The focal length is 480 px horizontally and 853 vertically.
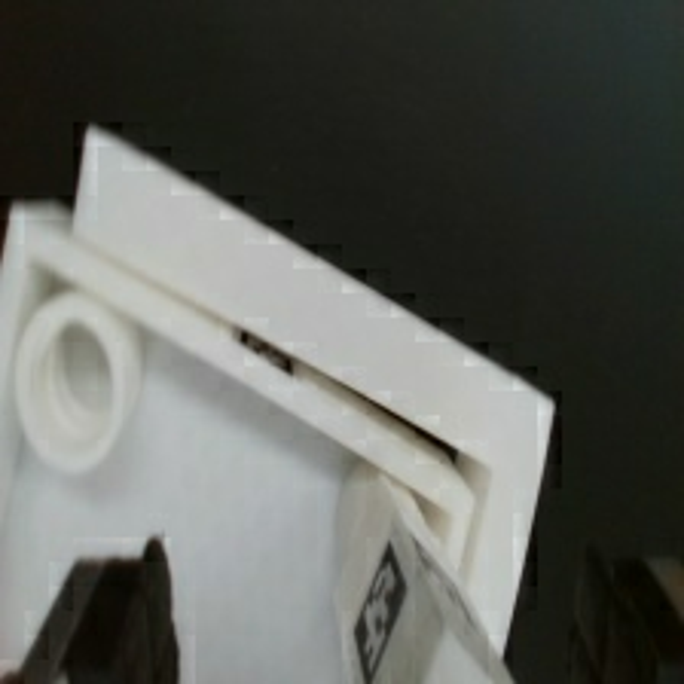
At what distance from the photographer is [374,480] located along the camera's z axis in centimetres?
17.5

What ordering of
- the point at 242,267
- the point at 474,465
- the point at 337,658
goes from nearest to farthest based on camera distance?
the point at 242,267 → the point at 474,465 → the point at 337,658

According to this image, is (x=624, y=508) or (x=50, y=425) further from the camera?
(x=624, y=508)

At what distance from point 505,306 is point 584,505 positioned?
0.07 m

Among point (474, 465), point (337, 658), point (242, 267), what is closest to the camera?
point (242, 267)

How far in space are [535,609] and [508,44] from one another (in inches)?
5.44

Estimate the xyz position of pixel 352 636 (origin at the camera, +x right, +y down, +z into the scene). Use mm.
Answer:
(2, 53, 151)

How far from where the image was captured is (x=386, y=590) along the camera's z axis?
0.465ft

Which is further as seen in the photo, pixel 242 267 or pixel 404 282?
pixel 404 282

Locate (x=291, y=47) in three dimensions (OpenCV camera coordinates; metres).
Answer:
(-0.021, -0.061, 0.182)

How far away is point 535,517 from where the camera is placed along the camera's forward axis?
21.3 centimetres

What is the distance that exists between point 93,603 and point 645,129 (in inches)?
8.82

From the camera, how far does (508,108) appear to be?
19.6 cm

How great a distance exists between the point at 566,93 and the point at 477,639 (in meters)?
0.14

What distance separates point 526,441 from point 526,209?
56 mm

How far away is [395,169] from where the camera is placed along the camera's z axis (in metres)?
0.19

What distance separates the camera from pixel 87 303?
0.508 ft

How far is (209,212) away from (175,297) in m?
0.02

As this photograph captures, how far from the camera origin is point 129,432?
0.598 ft

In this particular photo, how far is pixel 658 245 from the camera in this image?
0.21 m

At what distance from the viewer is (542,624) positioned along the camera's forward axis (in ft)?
0.72

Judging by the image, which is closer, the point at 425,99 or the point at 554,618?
the point at 425,99

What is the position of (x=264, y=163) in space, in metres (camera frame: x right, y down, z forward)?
(-0.032, -0.037, 0.184)
